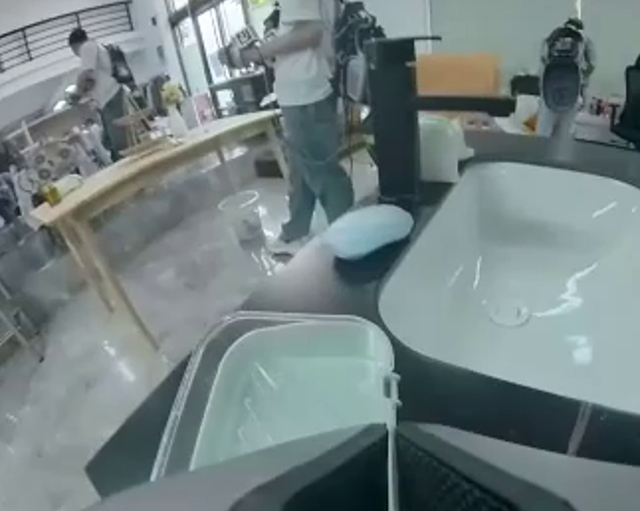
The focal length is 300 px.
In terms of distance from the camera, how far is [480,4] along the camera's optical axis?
2469mm

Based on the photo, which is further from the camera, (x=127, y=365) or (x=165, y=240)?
(x=165, y=240)

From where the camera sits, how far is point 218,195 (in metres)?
3.10

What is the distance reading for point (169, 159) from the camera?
125.1cm

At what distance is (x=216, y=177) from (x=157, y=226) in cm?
76.5

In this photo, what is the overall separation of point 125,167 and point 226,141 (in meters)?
0.50

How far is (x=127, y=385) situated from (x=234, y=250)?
1.17 m

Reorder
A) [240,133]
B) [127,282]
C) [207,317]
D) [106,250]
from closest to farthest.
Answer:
1. [240,133]
2. [207,317]
3. [127,282]
4. [106,250]

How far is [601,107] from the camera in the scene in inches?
75.75

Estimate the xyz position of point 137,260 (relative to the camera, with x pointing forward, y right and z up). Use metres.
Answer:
(2.572, -1.646, -0.033)

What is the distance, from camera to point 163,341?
5.506ft

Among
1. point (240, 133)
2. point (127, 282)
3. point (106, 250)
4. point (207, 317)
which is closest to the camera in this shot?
point (240, 133)

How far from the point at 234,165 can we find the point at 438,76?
2.53 metres

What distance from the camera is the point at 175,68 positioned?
5661 millimetres

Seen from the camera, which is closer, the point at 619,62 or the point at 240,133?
the point at 240,133

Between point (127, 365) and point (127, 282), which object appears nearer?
point (127, 365)

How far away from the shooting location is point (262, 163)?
10.728ft

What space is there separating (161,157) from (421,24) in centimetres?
340.3

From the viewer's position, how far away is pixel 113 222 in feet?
8.74

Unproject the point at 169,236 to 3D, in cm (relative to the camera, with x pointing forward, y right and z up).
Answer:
(277.4, -143.2, 18.3)

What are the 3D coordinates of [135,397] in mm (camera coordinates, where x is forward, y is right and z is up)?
(1395, -988, -717)

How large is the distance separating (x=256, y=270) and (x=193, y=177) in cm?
152.3

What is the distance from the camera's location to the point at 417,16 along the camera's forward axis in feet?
9.48
